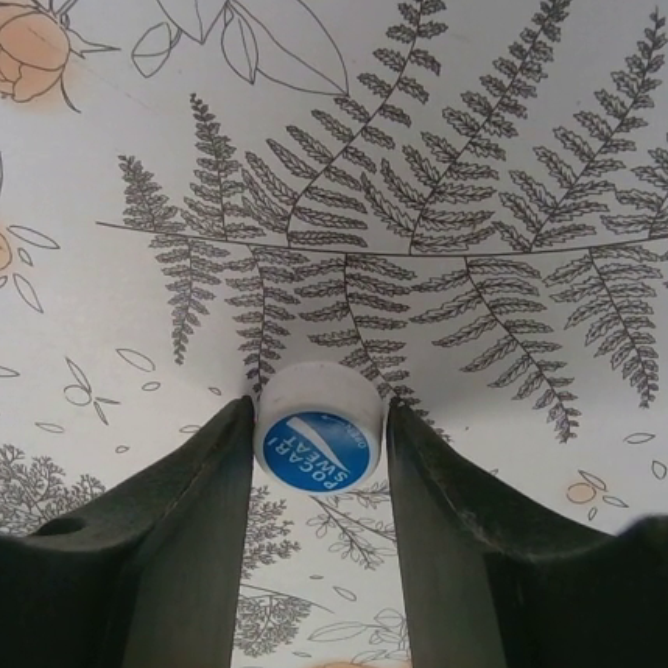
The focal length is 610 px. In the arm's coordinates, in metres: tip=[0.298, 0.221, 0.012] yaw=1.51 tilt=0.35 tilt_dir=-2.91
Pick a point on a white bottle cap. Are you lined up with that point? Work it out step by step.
White bottle cap: pixel (319, 430)
Where the gripper would land: (319, 415)
Gap right in the picture ~ 0.002 m
Gap up in the picture ~ 0.006 m (as if seen from straight overhead; perspective puts the point's pixel below the landing spot)
Picture right, in the arm's axes = (cos(yaw), sin(yaw)) = (cos(1.51), sin(1.51)) = (0.061, 0.998)
Picture up, in the arm's axes = (-sin(yaw), cos(yaw)) = (-0.998, 0.061)
Move = gap right * picture right + gap up * picture up = 0.002 * (0.061, 0.998) + 0.006 * (-0.998, 0.061) = (-0.006, 0.002) m
New position = tip + move = (0.298, 0.221) + (-0.006, 0.002) = (0.292, 0.223) m
Distance to move = sqrt((-0.006)**2 + 0.002**2) = 0.006 m
Lined up (within 0.02 m)? 0.006 < 0.02, so yes
